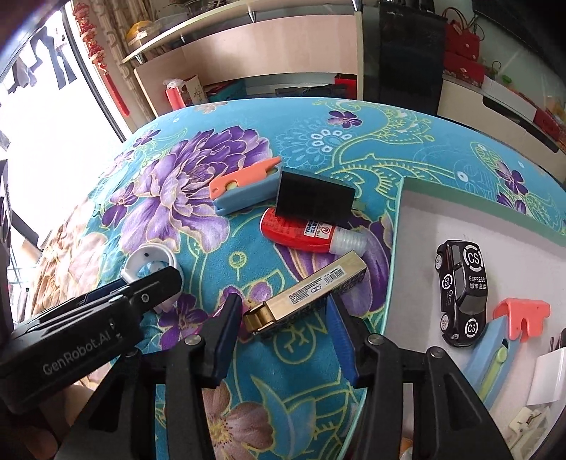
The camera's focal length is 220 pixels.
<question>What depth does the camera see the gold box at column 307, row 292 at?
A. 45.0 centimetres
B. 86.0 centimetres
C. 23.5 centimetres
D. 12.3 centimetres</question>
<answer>D. 12.3 centimetres</answer>
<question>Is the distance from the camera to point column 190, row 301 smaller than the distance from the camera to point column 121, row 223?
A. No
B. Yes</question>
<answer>B. Yes</answer>
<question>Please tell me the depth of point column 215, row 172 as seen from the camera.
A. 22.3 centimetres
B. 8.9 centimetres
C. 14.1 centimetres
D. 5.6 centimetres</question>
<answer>A. 22.3 centimetres</answer>
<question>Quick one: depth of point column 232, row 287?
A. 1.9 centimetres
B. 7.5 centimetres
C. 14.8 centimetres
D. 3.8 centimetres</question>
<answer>C. 14.8 centimetres</answer>
